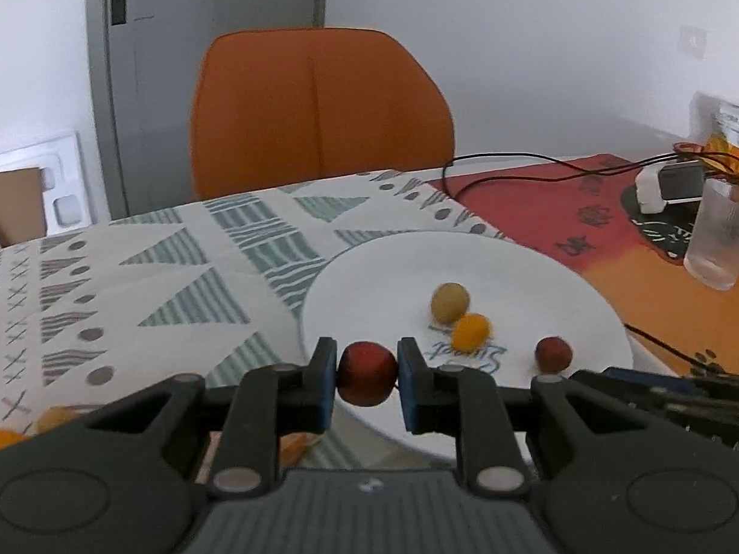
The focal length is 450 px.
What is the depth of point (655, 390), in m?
0.138
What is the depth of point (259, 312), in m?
0.304
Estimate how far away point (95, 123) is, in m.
1.302
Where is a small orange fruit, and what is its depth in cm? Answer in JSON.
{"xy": [472, 327], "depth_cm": 27.7}
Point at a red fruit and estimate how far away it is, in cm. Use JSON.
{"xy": [368, 368], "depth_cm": 12.7}
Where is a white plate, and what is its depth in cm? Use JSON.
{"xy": [375, 292], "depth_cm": 30.6}
